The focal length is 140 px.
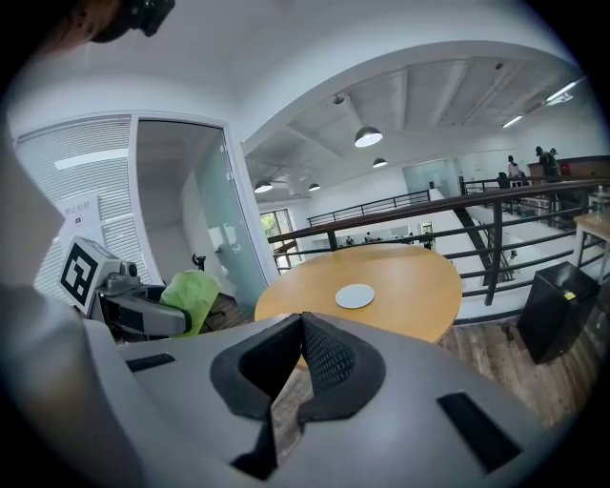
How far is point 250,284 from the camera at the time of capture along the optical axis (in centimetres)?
174.3

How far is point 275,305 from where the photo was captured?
0.65 meters

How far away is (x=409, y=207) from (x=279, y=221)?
20.165 feet

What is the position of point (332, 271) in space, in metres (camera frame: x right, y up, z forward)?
(0.176, -0.196, 0.860)

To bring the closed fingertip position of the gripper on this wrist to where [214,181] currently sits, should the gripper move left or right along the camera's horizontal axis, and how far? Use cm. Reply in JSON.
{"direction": "left", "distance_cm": 114.4}

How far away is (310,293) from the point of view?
681mm

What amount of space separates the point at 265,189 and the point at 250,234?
2935 millimetres

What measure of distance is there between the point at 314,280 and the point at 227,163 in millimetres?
1565

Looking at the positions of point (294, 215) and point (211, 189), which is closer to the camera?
point (211, 189)

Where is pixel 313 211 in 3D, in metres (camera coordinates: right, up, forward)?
(0.543, 1.591, 7.979)

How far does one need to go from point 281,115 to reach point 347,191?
6178mm

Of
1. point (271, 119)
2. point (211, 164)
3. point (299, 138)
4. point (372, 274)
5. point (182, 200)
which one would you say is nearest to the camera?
point (372, 274)

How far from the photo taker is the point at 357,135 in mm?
2244

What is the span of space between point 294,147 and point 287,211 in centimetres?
320.1

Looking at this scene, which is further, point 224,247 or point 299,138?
point 299,138

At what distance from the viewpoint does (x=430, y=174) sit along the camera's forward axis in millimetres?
4655

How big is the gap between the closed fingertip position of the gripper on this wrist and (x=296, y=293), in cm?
65.3

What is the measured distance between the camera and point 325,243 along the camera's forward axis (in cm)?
635.0

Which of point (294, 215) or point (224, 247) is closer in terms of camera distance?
point (224, 247)

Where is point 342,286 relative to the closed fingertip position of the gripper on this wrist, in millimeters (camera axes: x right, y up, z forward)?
(193, -172, 544)

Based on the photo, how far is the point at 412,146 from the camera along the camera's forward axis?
4.50 meters

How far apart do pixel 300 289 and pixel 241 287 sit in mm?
1502

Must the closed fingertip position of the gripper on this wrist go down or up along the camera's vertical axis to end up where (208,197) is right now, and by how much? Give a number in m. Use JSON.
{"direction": "up", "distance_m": 0.653}

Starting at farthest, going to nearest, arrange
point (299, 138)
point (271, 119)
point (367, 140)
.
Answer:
point (299, 138), point (367, 140), point (271, 119)

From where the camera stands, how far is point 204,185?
5.899ft

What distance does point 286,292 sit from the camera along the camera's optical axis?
75.7 centimetres

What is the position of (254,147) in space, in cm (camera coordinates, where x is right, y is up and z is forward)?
(-65.9, 122.8, 166.8)
